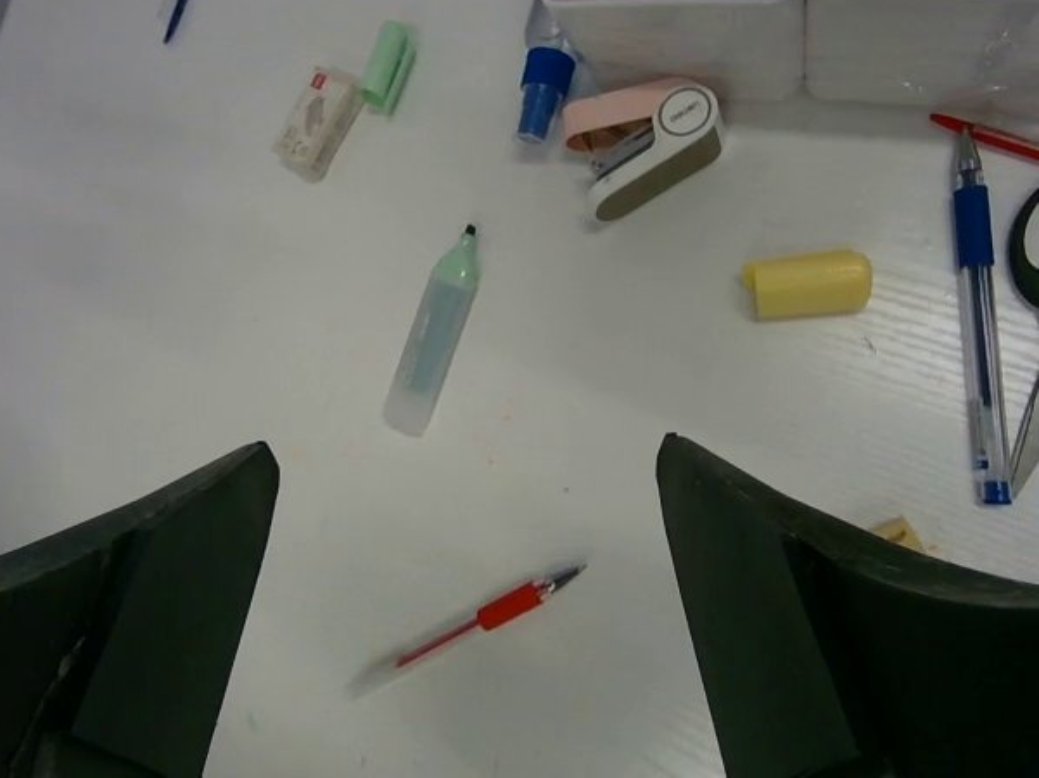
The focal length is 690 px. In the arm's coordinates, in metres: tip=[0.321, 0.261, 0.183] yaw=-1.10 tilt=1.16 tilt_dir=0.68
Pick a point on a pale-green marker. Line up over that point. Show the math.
Pale-green marker: pixel (453, 284)
Spot straight below the gripper: (635, 491)
Error right in the image: about -0.076 m
Error up in the image: about 0.097 m
Image right, in the arm's axes = (cos(yaw), sin(yaw)) = (cos(-1.10), sin(-1.10)) = (0.454, -0.891)
Image up, in the arm's axes = (-sin(yaw), cos(yaw)) = (0.891, 0.454)
Move = error right * image right + error up * image up = -0.076 * (0.454, -0.891) + 0.097 * (0.891, 0.454) = (0.052, 0.112) m
Goal = tip + move = (0.321, 0.261) + (0.052, 0.112) = (0.373, 0.373) m
Distance to move = sqrt(0.052^2 + 0.112^2) = 0.123 m
Lined up before moving (within 0.02 m)? 0.123 >= 0.02, so no
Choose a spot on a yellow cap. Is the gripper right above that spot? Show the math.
Yellow cap: pixel (834, 280)
Spot straight below the gripper: (635, 491)
Error right in the image: about 0.083 m
Error up in the image: about 0.071 m
Image right, in the arm's axes = (cos(yaw), sin(yaw)) = (cos(-1.10), sin(-1.10)) = (0.454, -0.891)
Image up, in the arm's axes = (-sin(yaw), cos(yaw)) = (0.891, 0.454)
Move = error right * image right + error up * image up = 0.083 * (0.454, -0.891) + 0.071 * (0.891, 0.454) = (0.101, -0.042) m
Goal = tip + move = (0.321, 0.261) + (0.101, -0.042) = (0.422, 0.219) m
Distance to move = sqrt(0.101^2 + (-0.042)^2) = 0.109 m
Lined up (within 0.02 m)? 0.109 >= 0.02, so no
